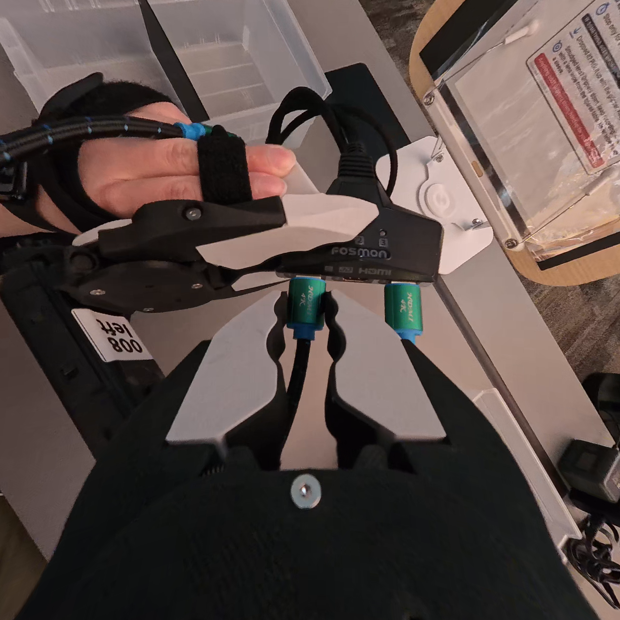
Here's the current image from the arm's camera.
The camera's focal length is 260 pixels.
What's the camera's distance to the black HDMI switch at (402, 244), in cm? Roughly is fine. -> 14cm or so.
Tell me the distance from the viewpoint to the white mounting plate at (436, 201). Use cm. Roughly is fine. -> 45cm.
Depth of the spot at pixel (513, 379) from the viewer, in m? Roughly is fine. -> It's roughly 0.45m from the lens.
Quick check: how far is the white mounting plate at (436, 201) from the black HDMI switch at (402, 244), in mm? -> My estimate is 379mm.
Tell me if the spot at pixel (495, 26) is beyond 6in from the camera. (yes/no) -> Yes.
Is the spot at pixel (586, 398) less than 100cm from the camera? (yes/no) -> Yes.
